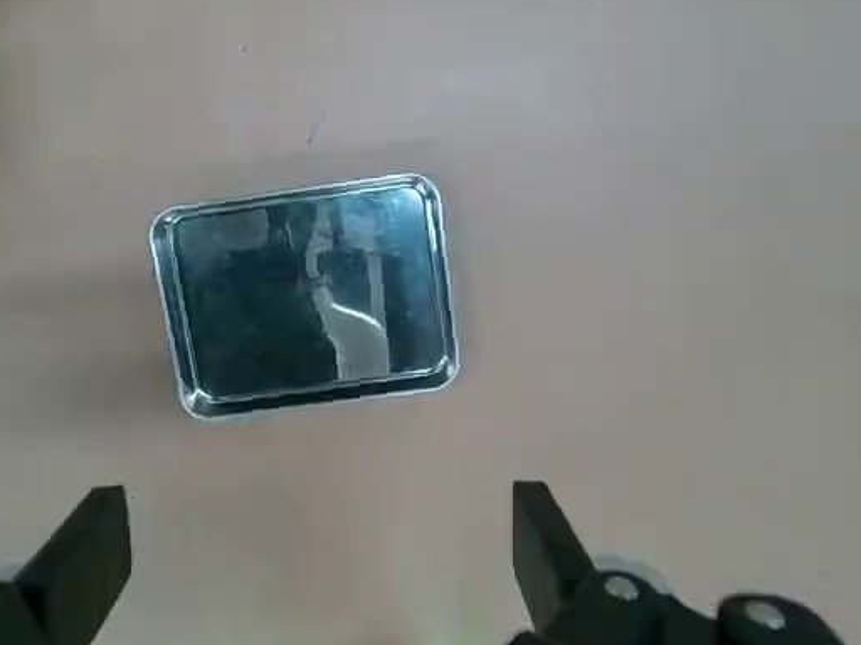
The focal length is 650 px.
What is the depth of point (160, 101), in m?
0.59
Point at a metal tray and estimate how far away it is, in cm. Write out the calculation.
Position in the image: (306, 296)
Endpoints: (165, 314), (449, 279)
Span in the image = √((449 − 165)² + (314 − 279)²) = 286 px
Physical span ≈ 26.7 cm
Depth = focal length × physical span ÷ span in the image = 650 × 26.7 ÷ 286 = 60.7 cm
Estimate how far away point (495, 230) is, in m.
0.61
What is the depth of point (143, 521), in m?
0.65
